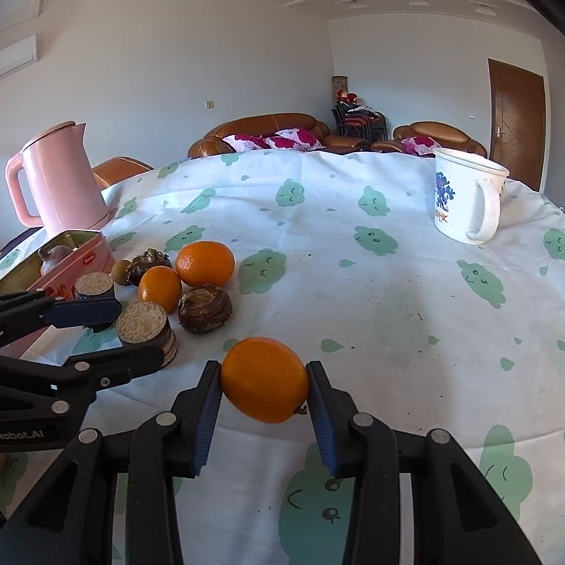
With +z pointing forward from the camera, does the orange near (264,379) have the greater z coordinate compared with the mug? No
Would pushing the orange near (264,379) away from the mug send it rightward in this image? No
If you spun the picture half a turn, which of the pink kettle or the orange near (264,379) would sit lower in the frame? The pink kettle
Quick one: tapping the orange near (264,379) to move it farther from the pink kettle. right or left side, as seen in the image? Left
In 'the pink kettle is ___ the camera than the orange near (264,379)', which phrase, farther from or closer to, would make the sentence wrong? Closer to
In an unaltered print of this photo, which half, right or left, should you tell a friend to check for the pink kettle? Left
